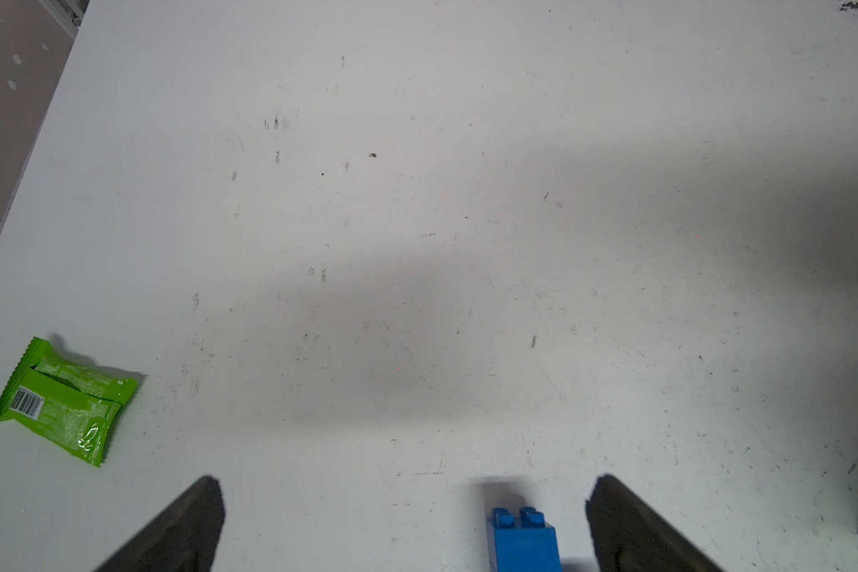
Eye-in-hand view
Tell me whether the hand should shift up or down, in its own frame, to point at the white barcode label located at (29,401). Down.
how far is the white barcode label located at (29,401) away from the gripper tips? 29.5 cm.
